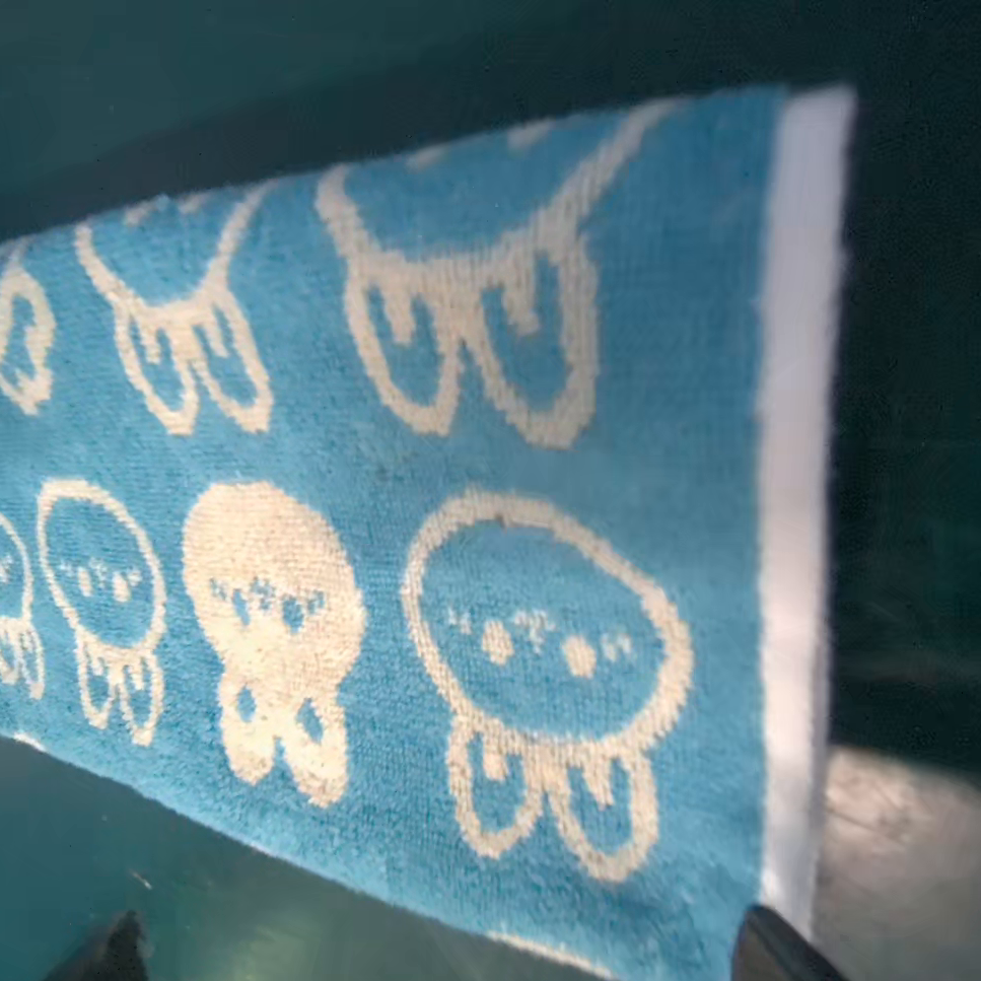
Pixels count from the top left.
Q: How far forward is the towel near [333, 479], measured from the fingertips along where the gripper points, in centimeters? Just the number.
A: 5.6
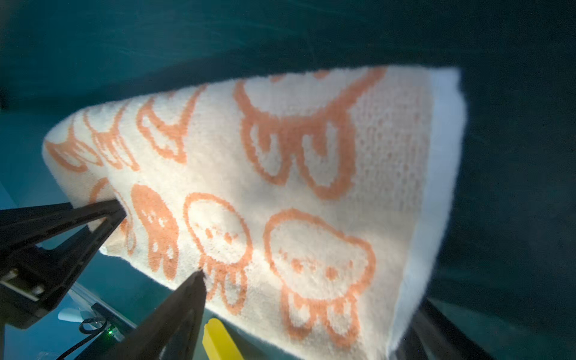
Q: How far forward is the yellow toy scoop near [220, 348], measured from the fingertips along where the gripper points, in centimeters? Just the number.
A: 3.3
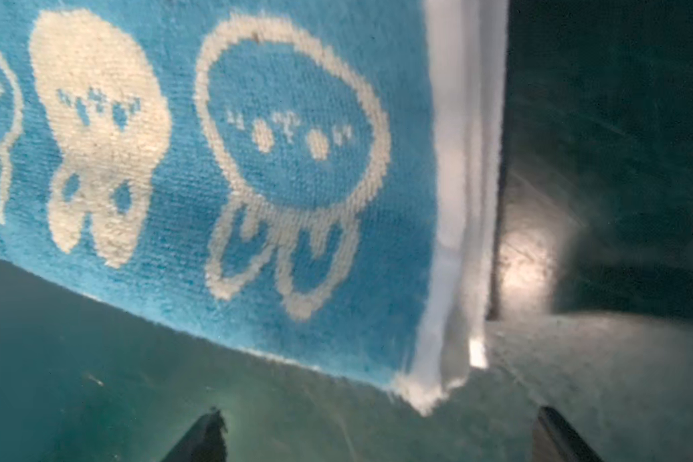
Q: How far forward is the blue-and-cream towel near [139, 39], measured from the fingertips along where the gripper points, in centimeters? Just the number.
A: 5.0
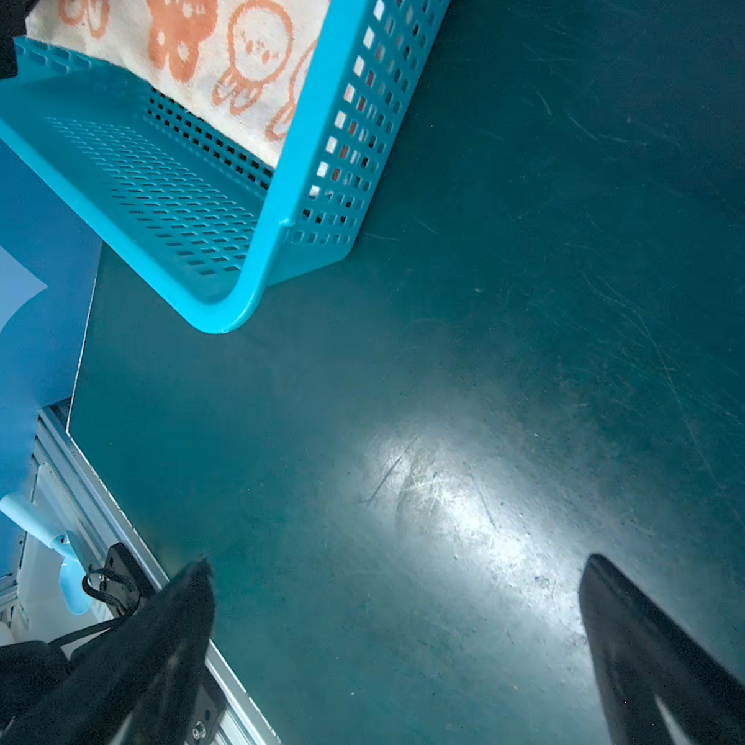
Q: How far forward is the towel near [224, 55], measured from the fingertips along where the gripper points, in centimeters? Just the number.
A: 24.9
